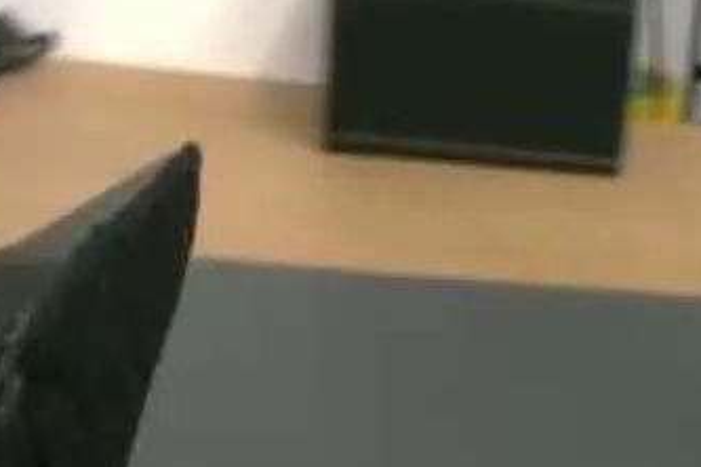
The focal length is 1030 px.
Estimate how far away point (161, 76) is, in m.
0.756
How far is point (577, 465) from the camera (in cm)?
43.1
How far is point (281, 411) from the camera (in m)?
0.435
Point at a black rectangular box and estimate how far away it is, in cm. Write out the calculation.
Pixel: (470, 47)
Opposite edges: (331, 35), (629, 60)
Size in pixels = sqrt((629 - 331)**2 + (60 - 35)**2) = 299 px
Real size ~ 19.4 cm
Distance from the camera = focal length * real size / size in pixels = 1030 * 19.4 / 299 = 66.8 cm
